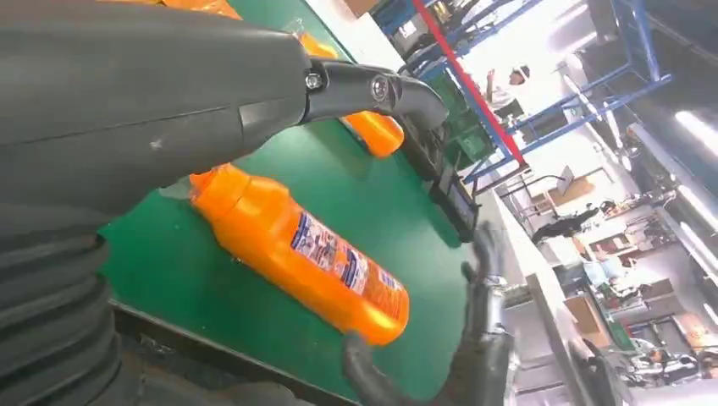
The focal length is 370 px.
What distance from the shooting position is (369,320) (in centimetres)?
37.9

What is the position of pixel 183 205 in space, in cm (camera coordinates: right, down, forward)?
(-15.4, 0.0, 32.3)

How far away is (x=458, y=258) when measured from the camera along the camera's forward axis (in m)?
0.92

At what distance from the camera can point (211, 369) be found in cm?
30.5

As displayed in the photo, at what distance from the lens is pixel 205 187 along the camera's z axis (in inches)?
11.86

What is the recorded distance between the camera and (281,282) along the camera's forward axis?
1.145ft

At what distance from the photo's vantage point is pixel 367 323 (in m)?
0.38

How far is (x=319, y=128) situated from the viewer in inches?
24.03

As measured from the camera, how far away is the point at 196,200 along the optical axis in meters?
0.30

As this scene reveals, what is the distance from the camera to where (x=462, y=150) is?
2.82 m
